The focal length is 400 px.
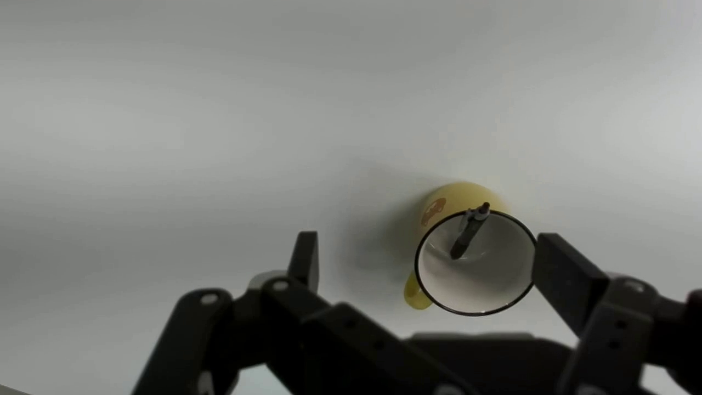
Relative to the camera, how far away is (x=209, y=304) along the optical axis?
104 millimetres

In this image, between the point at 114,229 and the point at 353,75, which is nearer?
the point at 353,75

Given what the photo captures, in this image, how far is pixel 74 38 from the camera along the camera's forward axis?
0.36 metres

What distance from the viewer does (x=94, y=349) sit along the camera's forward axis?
511 mm

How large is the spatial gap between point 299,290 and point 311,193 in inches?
11.43

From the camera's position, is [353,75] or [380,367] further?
[353,75]

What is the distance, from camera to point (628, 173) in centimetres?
36.1

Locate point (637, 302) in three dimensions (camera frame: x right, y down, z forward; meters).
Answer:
(0.076, 0.028, 0.107)

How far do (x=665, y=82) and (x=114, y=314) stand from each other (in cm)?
61.3

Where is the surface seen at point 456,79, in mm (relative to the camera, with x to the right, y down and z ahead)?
(89, -103, 346)

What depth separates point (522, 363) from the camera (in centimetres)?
8.7

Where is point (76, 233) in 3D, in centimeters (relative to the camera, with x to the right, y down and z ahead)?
(-30.8, 3.8, 44.8)

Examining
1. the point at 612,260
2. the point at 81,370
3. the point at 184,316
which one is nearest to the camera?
the point at 184,316

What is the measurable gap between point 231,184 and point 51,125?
18.6 centimetres

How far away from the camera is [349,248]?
16.52 inches

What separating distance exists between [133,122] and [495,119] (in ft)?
1.12

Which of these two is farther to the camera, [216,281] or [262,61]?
[216,281]

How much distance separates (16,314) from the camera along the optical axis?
50.3 centimetres

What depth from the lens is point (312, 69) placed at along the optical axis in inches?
13.97

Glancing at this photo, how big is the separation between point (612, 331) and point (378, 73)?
0.30 meters

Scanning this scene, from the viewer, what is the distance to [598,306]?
98mm

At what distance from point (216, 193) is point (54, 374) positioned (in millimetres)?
373

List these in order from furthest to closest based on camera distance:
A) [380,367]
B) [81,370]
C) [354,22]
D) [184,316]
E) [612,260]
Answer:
[81,370], [612,260], [354,22], [184,316], [380,367]
